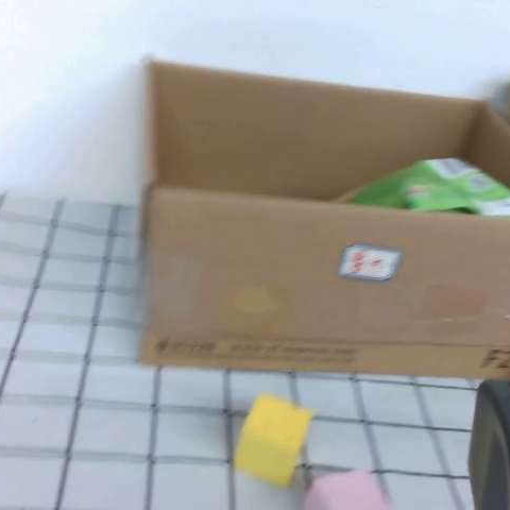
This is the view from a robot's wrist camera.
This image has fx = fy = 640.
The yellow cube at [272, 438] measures 1.4 inches across.
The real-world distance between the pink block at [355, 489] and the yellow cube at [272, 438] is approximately 2.1 inches.
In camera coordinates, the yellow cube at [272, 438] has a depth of 14.5 inches.
